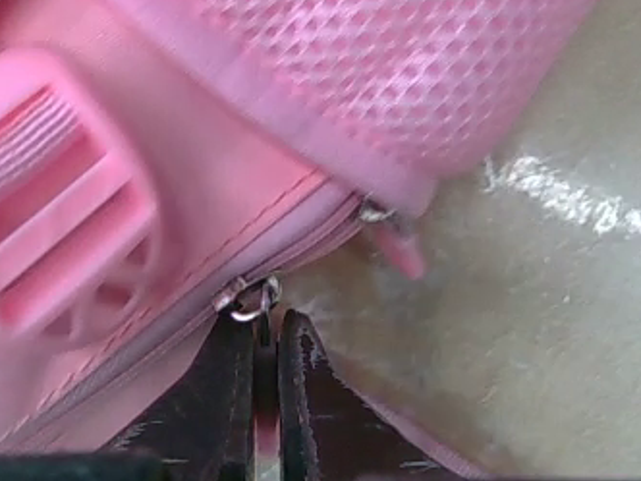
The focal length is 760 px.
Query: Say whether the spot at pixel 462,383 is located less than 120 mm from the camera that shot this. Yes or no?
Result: No
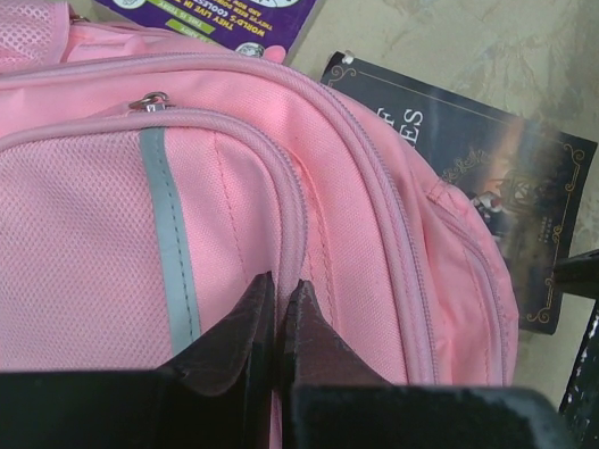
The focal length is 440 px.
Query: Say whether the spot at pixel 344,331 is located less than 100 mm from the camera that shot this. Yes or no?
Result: No
